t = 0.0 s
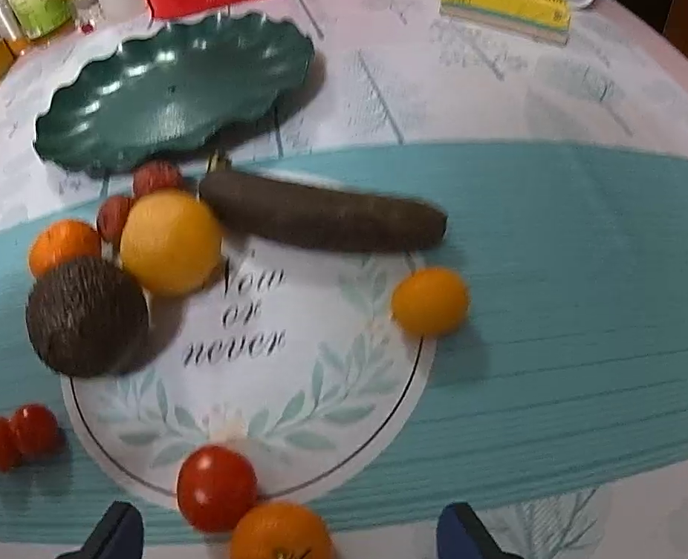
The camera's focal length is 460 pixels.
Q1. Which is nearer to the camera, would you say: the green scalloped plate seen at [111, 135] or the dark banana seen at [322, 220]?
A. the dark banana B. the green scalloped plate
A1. A. the dark banana

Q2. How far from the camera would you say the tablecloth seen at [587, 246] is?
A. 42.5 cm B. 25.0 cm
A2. B. 25.0 cm

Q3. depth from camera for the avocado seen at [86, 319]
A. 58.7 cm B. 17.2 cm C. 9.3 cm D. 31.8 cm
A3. B. 17.2 cm

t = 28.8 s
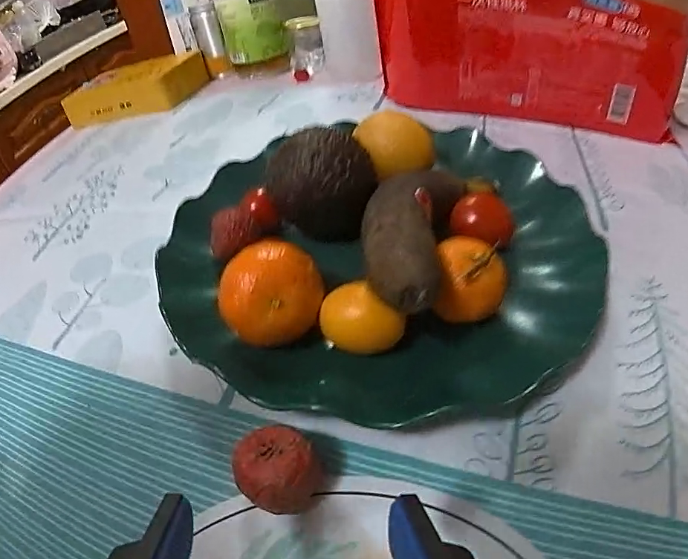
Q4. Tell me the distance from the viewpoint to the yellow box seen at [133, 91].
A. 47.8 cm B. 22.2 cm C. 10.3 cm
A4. A. 47.8 cm

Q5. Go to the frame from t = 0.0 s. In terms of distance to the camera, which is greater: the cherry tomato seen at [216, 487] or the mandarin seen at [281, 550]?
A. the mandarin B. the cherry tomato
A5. B. the cherry tomato

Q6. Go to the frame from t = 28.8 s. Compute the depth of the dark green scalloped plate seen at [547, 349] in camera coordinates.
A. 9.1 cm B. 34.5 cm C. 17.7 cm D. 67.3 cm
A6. C. 17.7 cm

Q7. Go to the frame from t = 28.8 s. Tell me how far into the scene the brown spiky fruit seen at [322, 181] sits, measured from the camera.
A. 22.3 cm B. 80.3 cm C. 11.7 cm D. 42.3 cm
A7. A. 22.3 cm

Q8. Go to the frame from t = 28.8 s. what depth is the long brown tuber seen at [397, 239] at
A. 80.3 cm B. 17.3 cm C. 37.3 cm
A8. B. 17.3 cm

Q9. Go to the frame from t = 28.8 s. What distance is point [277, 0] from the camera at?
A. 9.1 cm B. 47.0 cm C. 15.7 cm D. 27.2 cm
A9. B. 47.0 cm

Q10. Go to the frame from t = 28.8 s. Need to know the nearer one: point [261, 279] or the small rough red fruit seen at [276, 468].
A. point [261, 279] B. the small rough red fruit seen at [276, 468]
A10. B. the small rough red fruit seen at [276, 468]

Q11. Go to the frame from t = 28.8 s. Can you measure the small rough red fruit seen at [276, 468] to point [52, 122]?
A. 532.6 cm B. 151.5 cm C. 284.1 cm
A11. B. 151.5 cm

